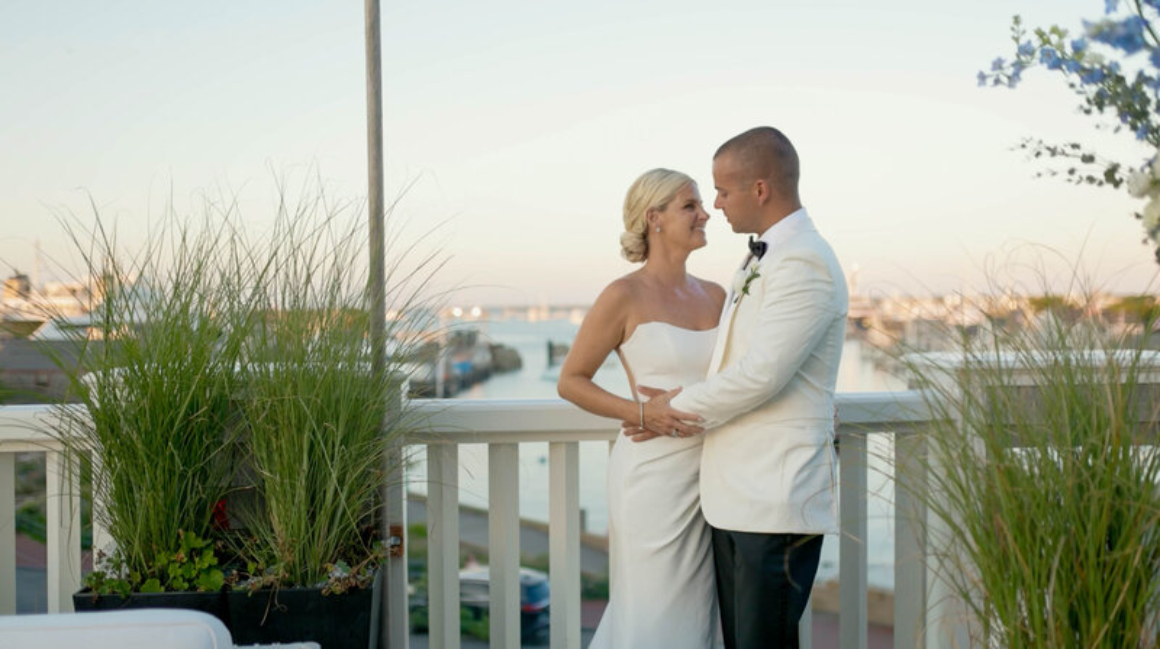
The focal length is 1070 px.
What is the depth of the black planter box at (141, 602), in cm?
244.9
